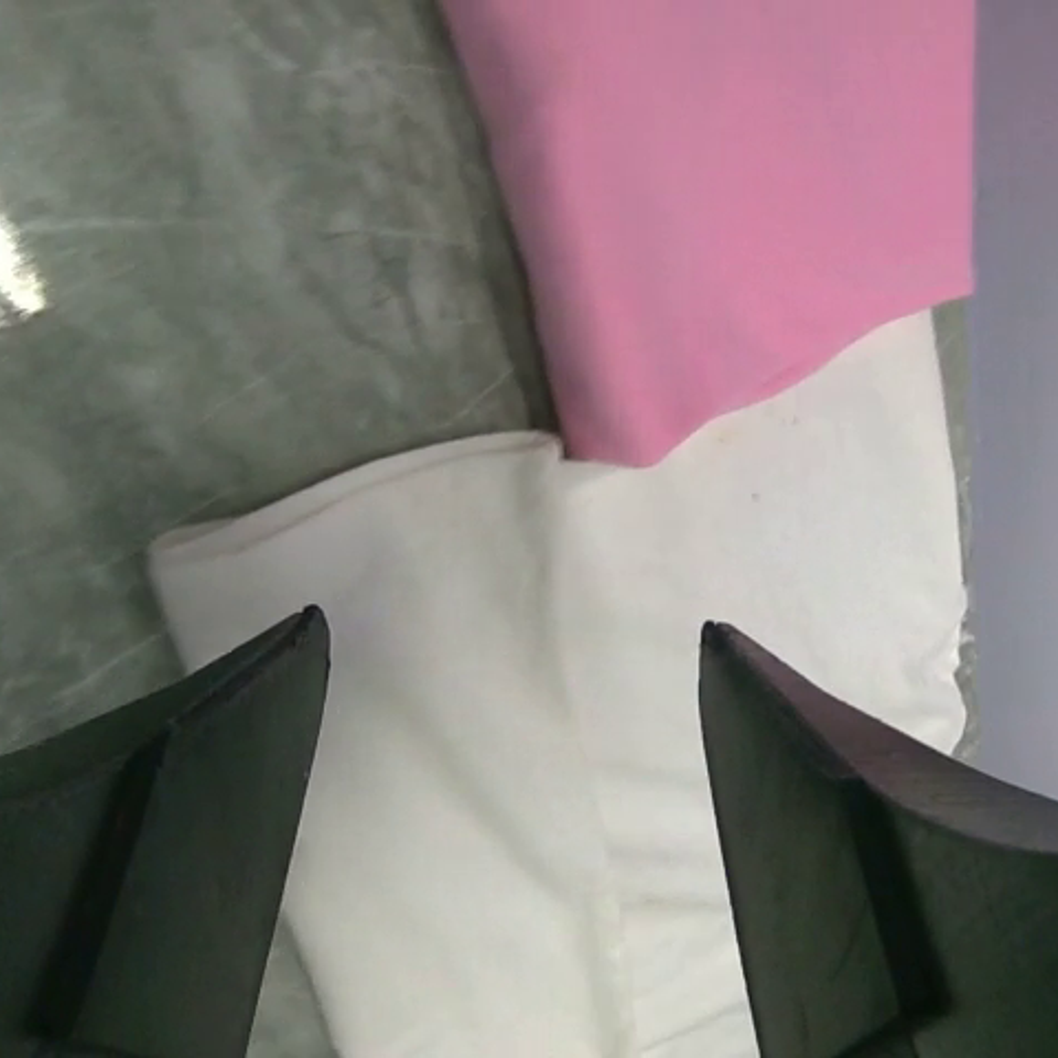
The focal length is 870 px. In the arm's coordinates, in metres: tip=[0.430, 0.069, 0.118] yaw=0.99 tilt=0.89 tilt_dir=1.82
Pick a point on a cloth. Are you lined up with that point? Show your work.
Cloth: pixel (737, 177)
Where the gripper would land if lowered straight down: (273, 517)
Gap right in the picture ≈ 0.132 m
Gap up in the picture ≈ 0.092 m
Picture right, in the arm's axes = (cos(yaw), sin(yaw)) = (cos(0.99), sin(0.99)) = (0.549, 0.836)
Picture up, in the arm's axes = (-sin(yaw), cos(yaw)) = (-0.836, 0.549)
Move = gap right * picture right + gap up * picture up = 0.132 * (0.549, 0.836) + 0.092 * (-0.836, 0.549) = (-0.004, 0.161) m
Goal = tip + move = (0.430, 0.069) + (-0.004, 0.161) = (0.426, 0.230) m
Length of the move = sqrt((-0.004)^2 + 0.161^2) = 0.161 m
Lined up (within 0.02 m)? 0.161 >= 0.02, so no
